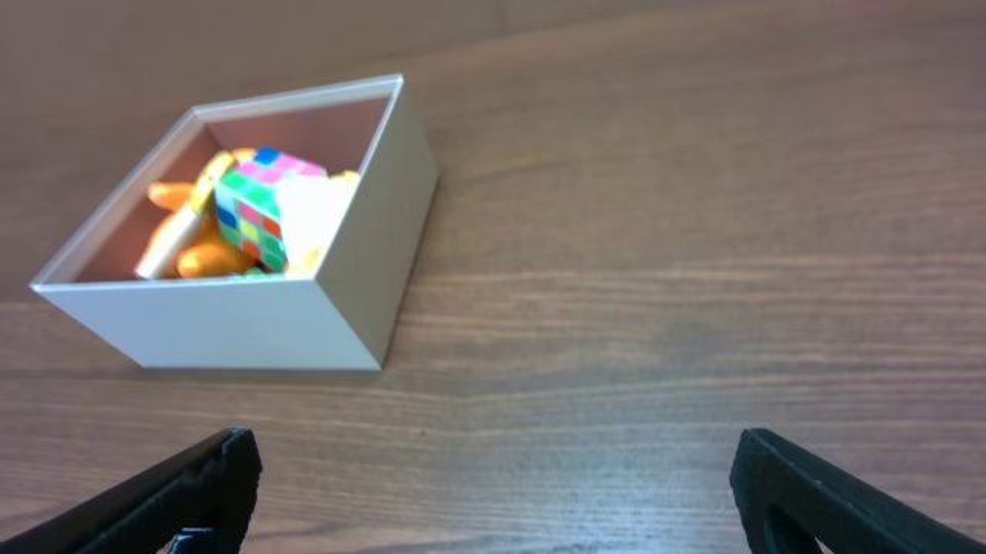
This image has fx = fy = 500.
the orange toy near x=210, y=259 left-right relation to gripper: Left
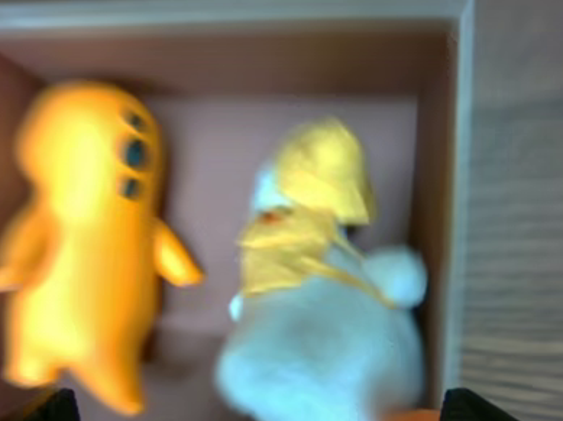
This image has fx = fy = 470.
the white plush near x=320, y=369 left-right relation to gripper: Right
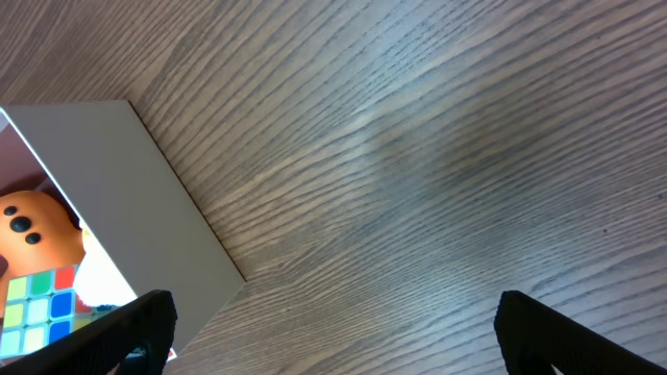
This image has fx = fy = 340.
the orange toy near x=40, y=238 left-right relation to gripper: Left
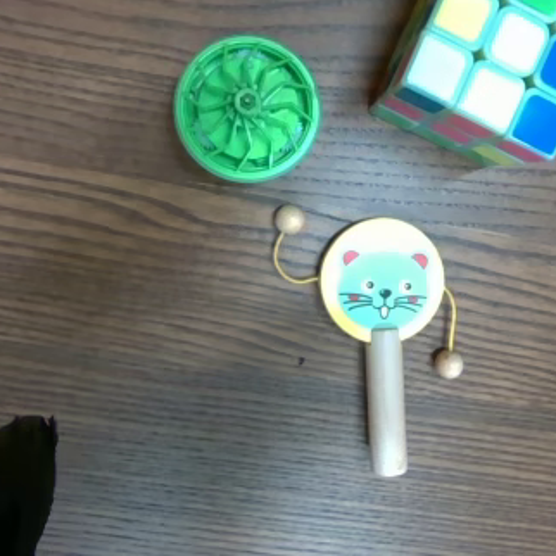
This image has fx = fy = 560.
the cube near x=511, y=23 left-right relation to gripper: Right
